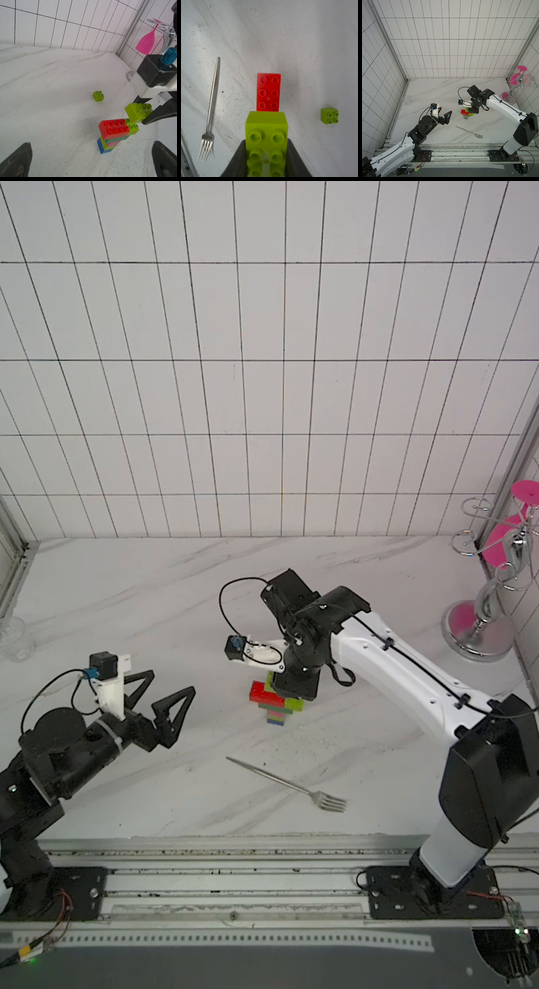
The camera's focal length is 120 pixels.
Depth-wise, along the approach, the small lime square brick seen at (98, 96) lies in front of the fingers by 29.4cm.
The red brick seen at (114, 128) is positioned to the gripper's right.
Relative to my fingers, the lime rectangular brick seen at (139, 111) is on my right.
